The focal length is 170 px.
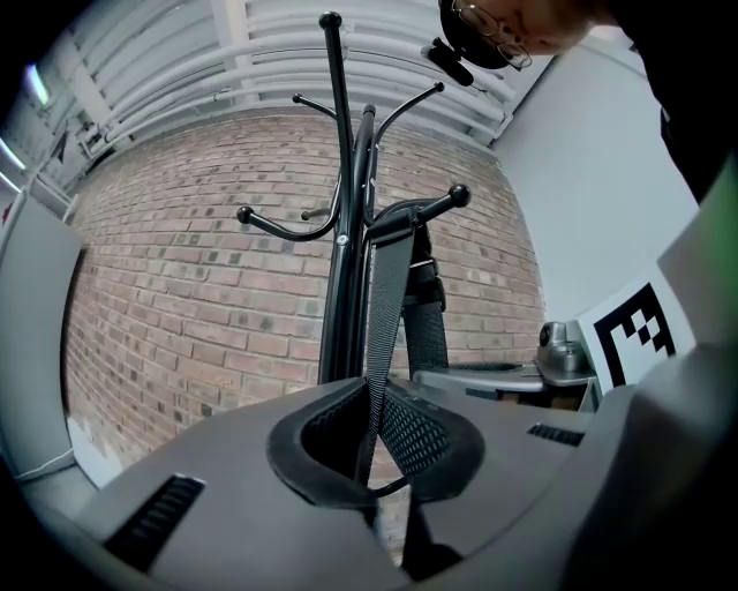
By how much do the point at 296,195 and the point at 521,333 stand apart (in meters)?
1.017

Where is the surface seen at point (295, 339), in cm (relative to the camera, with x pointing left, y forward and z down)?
(19.8, 43.6, 12.2)

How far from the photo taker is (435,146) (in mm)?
794

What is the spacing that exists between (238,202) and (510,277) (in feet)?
3.665

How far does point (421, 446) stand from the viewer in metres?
0.063

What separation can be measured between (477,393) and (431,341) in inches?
2.36

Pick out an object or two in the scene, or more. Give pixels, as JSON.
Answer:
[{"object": "thin black metal coat rack", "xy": [340, 230]}, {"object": "flat grey woven strap", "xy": [388, 312]}]

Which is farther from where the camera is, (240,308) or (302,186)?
(302,186)

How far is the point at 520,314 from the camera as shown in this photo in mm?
591

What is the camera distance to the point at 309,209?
53.8cm

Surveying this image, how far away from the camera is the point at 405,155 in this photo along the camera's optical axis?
0.708 meters

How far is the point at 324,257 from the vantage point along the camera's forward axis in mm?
504

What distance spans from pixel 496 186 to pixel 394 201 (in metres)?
0.745

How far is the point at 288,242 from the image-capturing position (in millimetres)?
497

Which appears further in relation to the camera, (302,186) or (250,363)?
(302,186)

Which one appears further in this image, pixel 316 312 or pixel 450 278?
pixel 450 278

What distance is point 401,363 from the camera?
18.47 inches

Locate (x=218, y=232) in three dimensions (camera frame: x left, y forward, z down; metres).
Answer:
(0.512, 0.463, -0.209)
